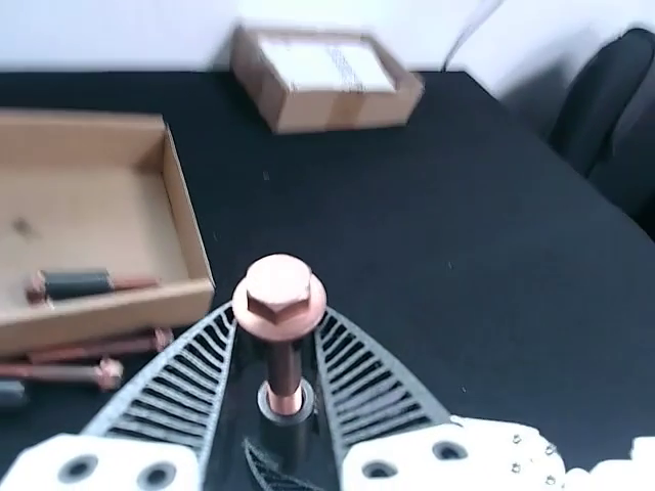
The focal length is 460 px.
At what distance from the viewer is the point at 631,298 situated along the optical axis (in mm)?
499

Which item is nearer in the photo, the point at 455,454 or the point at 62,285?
the point at 455,454

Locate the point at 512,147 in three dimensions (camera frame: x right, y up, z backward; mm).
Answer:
(245, 114, -586)

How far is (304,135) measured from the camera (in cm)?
47.0

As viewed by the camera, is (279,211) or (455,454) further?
(279,211)

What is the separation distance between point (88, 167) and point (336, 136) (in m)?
0.237

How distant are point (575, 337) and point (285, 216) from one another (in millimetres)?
293

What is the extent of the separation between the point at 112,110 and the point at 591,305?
49.9 cm

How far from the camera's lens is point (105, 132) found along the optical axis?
35.8 centimetres

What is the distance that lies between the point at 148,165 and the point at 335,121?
0.209m

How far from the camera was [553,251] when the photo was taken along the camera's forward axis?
0.496 metres

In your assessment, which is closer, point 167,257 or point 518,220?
point 167,257

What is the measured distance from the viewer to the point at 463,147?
54.9 centimetres

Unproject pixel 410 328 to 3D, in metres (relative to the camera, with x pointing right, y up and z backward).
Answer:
(0.076, -0.073, -0.376)

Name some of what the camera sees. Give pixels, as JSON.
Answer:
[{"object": "copper bolt", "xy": [277, 298]}]

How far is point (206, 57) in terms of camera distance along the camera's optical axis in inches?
20.76

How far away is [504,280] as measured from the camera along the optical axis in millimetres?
445

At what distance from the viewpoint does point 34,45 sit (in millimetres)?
439
